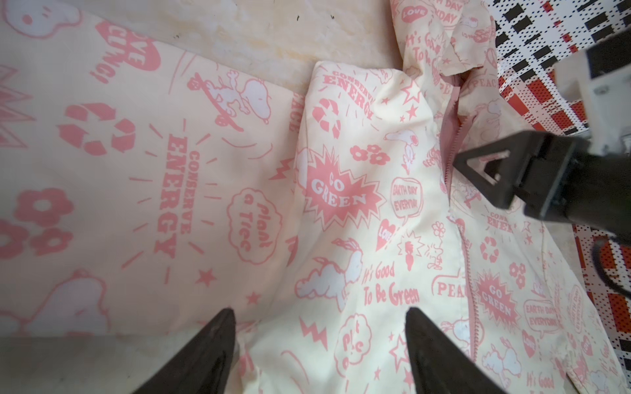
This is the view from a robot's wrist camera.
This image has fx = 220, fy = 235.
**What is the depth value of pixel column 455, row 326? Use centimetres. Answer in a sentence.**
Pixel column 455, row 326 has a depth from the camera of 21.5cm.

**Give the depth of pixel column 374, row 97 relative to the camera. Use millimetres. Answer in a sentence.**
Relative to the camera, pixel column 374, row 97 sits at a depth of 209mm.

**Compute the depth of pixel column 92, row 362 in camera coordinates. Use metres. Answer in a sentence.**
From the viewpoint of this photo, pixel column 92, row 362 is 0.104m away.

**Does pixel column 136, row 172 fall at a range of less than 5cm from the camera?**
Nope.

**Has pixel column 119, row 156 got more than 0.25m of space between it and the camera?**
Nope.

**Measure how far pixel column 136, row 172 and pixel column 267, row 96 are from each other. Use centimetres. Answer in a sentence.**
The actual distance between pixel column 136, row 172 and pixel column 267, row 96 is close to 10.1cm.

